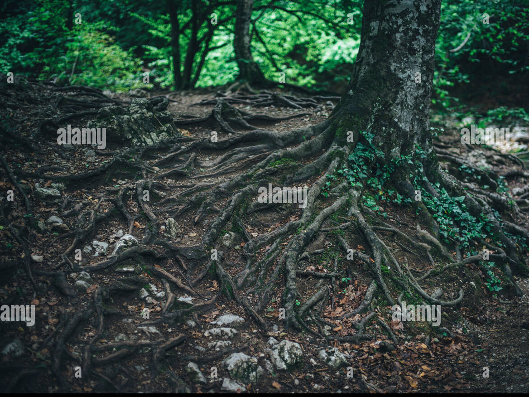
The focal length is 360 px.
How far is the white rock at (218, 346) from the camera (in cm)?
424.6
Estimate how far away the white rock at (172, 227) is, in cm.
547.3
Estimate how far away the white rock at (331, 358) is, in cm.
438.3
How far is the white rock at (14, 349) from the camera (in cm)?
360.4
